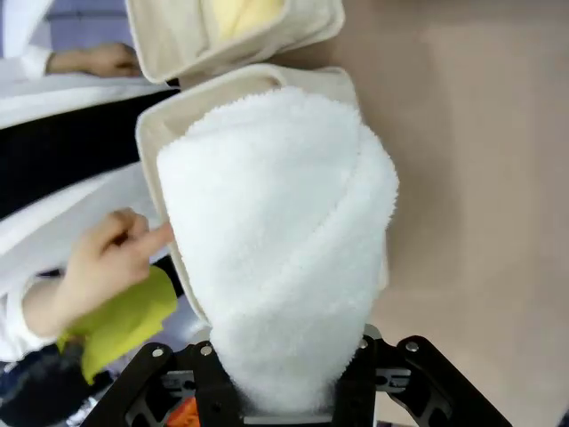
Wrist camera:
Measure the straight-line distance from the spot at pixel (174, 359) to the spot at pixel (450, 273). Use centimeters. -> Roughly 33.9 centimeters
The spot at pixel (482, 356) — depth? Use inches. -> Roughly 13.8 inches
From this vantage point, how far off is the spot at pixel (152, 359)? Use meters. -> Roughly 0.097 meters
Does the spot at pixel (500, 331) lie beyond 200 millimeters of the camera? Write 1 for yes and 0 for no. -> 1
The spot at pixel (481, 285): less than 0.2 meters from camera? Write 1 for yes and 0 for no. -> 0
